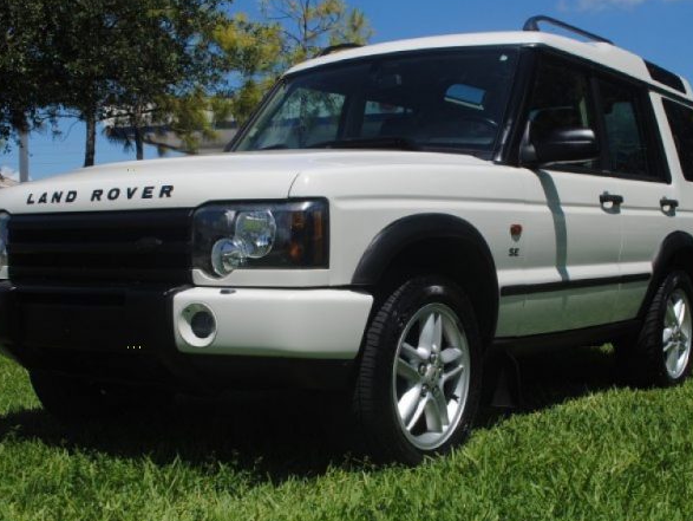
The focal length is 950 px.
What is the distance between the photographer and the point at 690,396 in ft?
18.0

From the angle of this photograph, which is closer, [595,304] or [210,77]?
[595,304]

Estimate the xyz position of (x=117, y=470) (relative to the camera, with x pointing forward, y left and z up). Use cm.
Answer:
(371, 90, -82)

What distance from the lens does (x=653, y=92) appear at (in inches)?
240

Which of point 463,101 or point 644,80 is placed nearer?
point 463,101

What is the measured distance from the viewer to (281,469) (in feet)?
12.7

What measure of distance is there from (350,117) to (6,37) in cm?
758

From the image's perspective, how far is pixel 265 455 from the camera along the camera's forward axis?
411 cm

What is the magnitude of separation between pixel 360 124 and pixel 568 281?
1319 millimetres

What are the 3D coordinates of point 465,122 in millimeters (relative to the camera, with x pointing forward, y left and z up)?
(4534, -571, 660)

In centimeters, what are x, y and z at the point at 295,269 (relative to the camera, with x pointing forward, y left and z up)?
(333, 18, -3)

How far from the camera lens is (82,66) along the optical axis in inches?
458

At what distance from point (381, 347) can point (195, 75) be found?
1173cm

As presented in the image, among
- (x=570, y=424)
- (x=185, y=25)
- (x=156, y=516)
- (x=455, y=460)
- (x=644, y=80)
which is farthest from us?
(x=185, y=25)

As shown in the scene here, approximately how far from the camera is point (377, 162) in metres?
3.74

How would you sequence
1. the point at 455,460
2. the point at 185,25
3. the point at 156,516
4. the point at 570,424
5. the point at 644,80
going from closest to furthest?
the point at 156,516 < the point at 455,460 < the point at 570,424 < the point at 644,80 < the point at 185,25

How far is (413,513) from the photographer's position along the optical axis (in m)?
3.12

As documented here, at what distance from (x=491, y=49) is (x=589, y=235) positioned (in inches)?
43.3

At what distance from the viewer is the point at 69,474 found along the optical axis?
366 cm

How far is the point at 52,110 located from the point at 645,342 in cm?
1037

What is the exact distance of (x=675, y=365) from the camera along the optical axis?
6183 millimetres

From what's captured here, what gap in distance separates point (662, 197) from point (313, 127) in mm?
2325

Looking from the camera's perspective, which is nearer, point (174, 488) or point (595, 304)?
point (174, 488)
